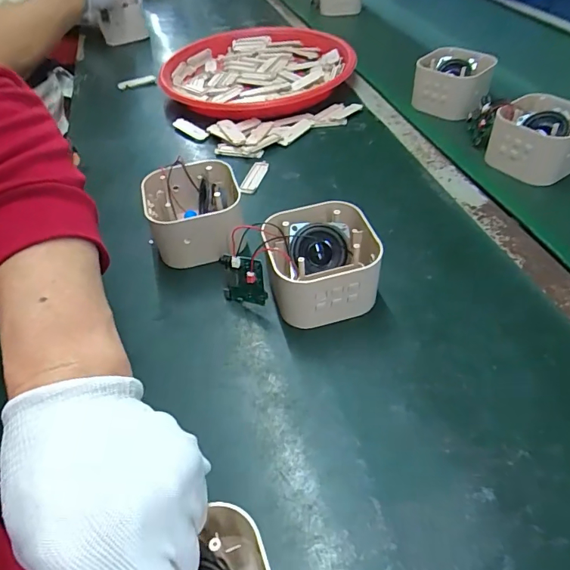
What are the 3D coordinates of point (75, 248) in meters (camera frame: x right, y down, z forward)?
(-0.115, -0.020, 0.248)

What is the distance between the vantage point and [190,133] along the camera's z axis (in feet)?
1.998

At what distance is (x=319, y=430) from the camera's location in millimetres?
314

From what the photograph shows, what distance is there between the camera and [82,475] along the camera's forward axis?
0.592 ft

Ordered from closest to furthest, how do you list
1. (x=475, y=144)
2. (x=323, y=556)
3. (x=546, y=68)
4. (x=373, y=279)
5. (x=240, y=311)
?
(x=323, y=556)
(x=373, y=279)
(x=240, y=311)
(x=475, y=144)
(x=546, y=68)

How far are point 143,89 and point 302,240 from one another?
518 millimetres

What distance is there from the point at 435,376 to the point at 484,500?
87mm

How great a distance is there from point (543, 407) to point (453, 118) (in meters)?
0.429

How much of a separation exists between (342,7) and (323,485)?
0.921 metres

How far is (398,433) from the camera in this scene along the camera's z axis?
310mm

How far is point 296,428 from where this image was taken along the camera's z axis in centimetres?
31.7

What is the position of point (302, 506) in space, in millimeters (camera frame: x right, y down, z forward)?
(11, 138, 282)

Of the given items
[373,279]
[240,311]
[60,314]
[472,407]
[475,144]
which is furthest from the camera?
[475,144]

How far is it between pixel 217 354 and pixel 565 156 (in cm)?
41.0

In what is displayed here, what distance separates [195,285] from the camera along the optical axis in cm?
42.2

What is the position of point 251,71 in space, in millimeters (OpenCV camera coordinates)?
(-53, -339, 715)

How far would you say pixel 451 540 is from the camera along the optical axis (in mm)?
264

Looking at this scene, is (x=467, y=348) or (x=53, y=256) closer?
(x=53, y=256)

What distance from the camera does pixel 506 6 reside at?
0.876 metres

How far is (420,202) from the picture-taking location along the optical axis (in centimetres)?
48.3

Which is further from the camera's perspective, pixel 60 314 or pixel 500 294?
pixel 500 294

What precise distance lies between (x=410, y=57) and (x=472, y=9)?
199 mm
